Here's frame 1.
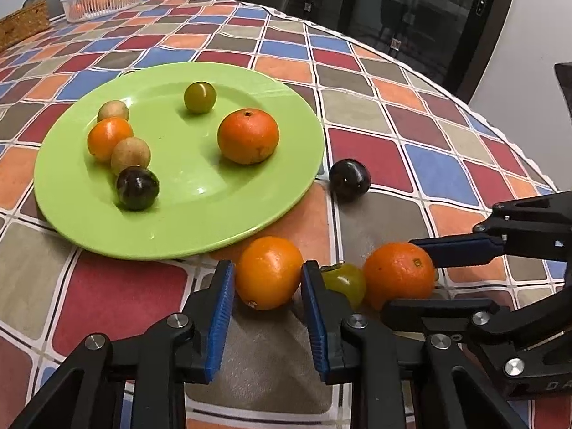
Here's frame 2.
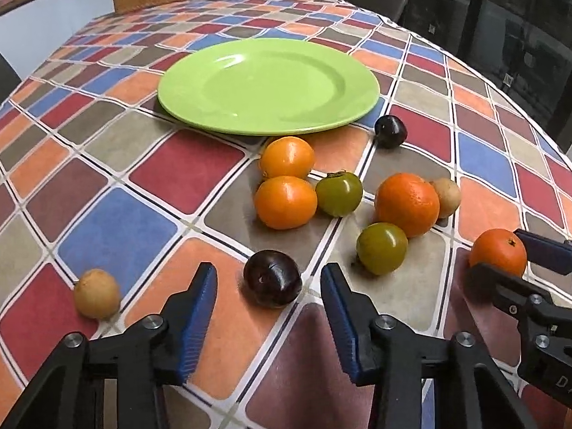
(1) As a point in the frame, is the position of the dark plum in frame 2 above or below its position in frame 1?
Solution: below
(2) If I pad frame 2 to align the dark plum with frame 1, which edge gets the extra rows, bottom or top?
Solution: bottom
